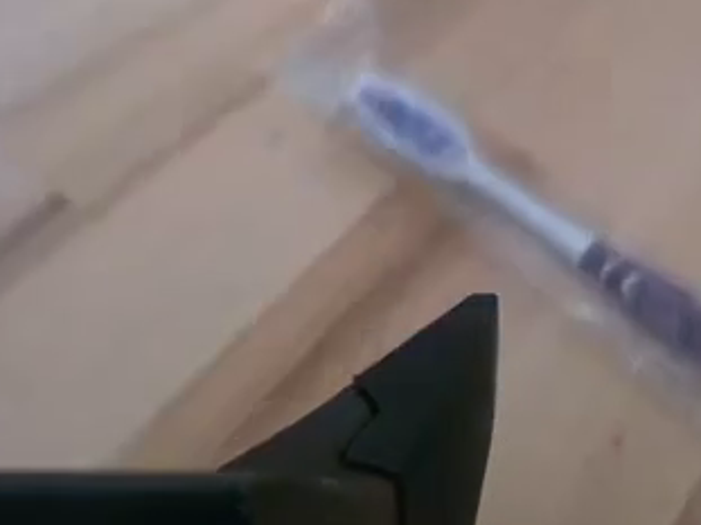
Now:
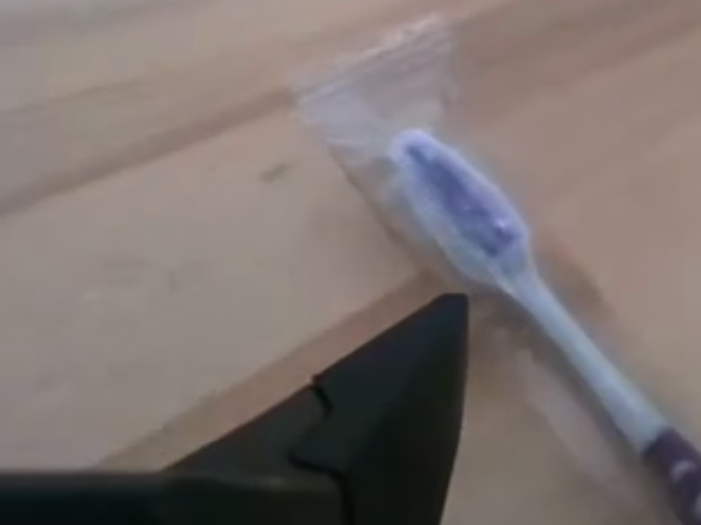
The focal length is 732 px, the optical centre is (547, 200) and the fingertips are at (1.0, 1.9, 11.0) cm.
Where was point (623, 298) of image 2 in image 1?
[552, 157]
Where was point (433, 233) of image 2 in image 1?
[396, 150]
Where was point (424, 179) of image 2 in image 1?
[378, 113]
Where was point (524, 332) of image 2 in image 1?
[477, 203]
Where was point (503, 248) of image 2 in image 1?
[445, 150]
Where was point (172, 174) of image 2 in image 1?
[202, 157]
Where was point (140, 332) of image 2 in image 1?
[214, 271]
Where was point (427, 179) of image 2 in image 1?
[379, 113]
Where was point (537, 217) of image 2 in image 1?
[472, 116]
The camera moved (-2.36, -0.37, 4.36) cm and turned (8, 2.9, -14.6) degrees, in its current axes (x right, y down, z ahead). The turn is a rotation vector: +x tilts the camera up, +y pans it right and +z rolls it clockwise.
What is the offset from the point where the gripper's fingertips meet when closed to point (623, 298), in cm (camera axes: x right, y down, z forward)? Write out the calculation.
Same point in image 1: (552, 157)
Lens distortion: small
Corrected for the turn = (552, 157) rotated by (-8, -2.9, 14.6) degrees = (513, 256)
Disparity in x = 513 - 623 = -110 px
Pixels from centre = 513 - 547 = -34 px
Depth = (focal length · move right - pixels from centre · move ahead) / disparity = (732 · (-2.36) - (-34) · 4.36) / (-110) = (-1727.52 - (-148.24)) / (-110) = -1579.28 / (-110) = 14.4 cm
Right of the camera = (x - centre x) · depth / focal length = (623 - 547) · 14.4 / 732 = 1.5 cm
Down from the camera = (y - centre y) · depth / focal length = (298 - 200) · 14.4 / 732 = 1.9 cm
From the fingertips = (right, down, depth) - fingertips = (1.5, 1.9, 14.4) - (1.0, 1.9, 11.0) = (0.5, 0.0, 3.4) cm
Would closing now pinch that exact spot? no
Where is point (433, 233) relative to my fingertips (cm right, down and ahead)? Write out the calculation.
Same point in image 1: (396, 150)
Lens distortion: small
Corrected for the turn = (396, 150) rotated by (-8, -2.9, 14.6) degrees = (363, 210)
Disparity in x = 363 - 433 = -70 px
Pixels from centre = 363 - 547 = -184 px
Depth = (focal length · move right - pixels from centre · move ahead) / disparity = (732 · (-2.36) - (-184) · 4.36) / (-70) = (-1727.52 - (-802.24)) / (-70) = -925.28 / (-70) = 13.2 cm
Right of the camera = (x - centre x) · depth / focal length = (433 - 547) · 13.2 / 732 = -2.1 cm
Down from the camera = (y - centre y) · depth / focal length = (233 - 200) · 13.2 / 732 = 0.6 cm
From the fingertips = (right, down, depth) - fingertips = (-2.1, 0.6, 13.2) - (1.0, 1.9, 11.0) = (-3.1, -1.3, 2.2) cm
Would closing now pinch that exact spot? no
